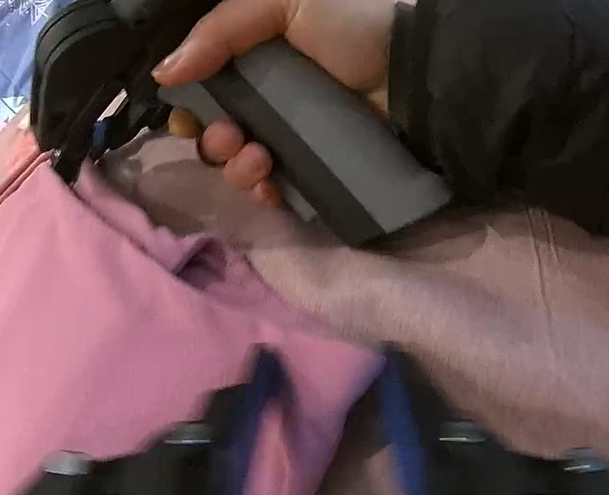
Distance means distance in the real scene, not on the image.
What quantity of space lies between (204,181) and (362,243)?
89 mm

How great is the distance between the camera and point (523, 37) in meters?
0.086

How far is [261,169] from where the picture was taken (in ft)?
0.456

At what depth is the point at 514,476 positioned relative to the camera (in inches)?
2.43

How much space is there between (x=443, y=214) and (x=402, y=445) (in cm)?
8.2

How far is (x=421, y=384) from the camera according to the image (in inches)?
3.80

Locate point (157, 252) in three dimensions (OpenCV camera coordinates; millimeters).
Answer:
(-59, 2, 158)

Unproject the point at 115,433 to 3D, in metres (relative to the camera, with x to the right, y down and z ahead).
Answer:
(-0.062, 0.060, 0.115)

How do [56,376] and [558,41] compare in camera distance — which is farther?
[56,376]

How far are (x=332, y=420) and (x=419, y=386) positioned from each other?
26 mm

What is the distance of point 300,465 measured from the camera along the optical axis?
0.325 feet

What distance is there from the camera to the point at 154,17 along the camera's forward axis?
120 mm

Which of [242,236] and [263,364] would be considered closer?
[263,364]

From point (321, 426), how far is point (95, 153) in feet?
0.665

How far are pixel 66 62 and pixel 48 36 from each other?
0.013 meters

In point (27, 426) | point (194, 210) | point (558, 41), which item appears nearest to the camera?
point (558, 41)

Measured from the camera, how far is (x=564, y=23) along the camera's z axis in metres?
0.080

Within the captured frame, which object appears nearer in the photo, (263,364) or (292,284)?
(263,364)

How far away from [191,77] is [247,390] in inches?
4.06

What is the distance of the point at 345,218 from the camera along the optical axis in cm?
13.0

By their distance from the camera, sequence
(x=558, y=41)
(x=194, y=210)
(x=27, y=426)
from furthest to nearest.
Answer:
(x=194, y=210), (x=27, y=426), (x=558, y=41)

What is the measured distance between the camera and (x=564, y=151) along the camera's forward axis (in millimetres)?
96

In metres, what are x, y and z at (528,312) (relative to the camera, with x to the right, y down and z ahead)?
(0.065, 0.019, 0.107)
